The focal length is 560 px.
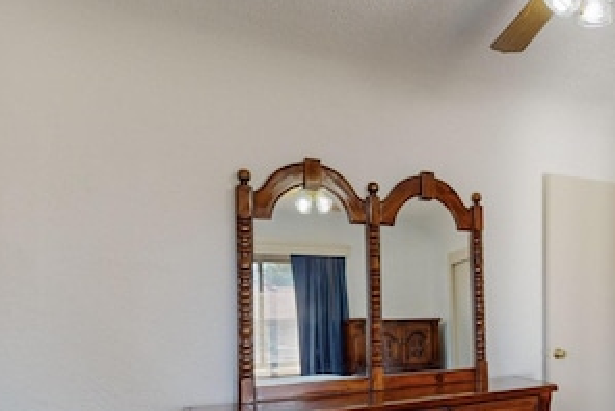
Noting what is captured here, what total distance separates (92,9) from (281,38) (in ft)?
2.38

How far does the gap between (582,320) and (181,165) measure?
7.80 ft

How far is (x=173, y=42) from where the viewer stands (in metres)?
2.78

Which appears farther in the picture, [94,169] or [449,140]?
[449,140]

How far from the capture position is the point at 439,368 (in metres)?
2.81

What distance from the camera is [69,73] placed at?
104 inches

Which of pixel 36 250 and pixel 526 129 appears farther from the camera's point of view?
pixel 526 129

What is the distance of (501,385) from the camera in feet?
8.96

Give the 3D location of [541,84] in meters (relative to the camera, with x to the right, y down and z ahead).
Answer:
(1.30, -0.68, 3.02)

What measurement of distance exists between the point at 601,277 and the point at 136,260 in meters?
2.60

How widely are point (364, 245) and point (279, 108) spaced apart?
766 mm

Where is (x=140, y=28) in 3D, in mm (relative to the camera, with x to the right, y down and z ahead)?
(-646, -715, 2738)

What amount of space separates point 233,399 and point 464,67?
77.3 inches

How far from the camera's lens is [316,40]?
2730 millimetres

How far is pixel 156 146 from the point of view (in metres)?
2.71

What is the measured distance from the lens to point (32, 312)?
2.45 meters

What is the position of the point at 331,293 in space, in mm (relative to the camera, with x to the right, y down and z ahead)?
(132, 441, 2774)

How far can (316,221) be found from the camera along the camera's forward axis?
2.84 metres

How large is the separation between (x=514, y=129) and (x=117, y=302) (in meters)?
2.24

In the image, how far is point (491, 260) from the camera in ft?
10.0
